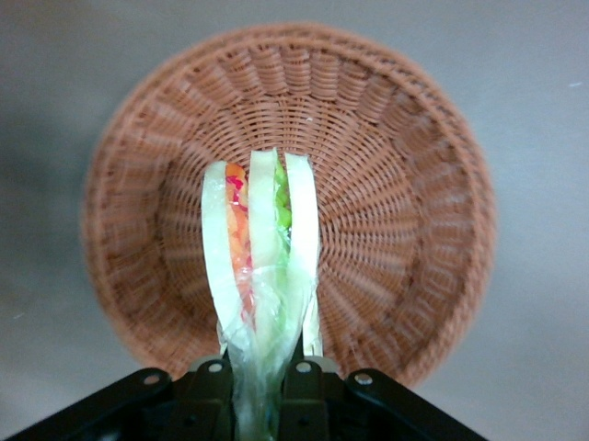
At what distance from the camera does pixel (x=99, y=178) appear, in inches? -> About 9.7 inches from the camera.
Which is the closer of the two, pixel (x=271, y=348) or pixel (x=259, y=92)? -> Pretty sure it's pixel (x=271, y=348).
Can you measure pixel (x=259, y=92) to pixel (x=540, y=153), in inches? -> About 9.2 inches apart.
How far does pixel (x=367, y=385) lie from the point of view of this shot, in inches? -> Its depth is about 4.1 inches.
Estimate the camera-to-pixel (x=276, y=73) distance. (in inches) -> Its depth is about 9.9 inches.
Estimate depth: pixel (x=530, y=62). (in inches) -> Maybe 10.9 inches.
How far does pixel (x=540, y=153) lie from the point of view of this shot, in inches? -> About 11.5 inches.
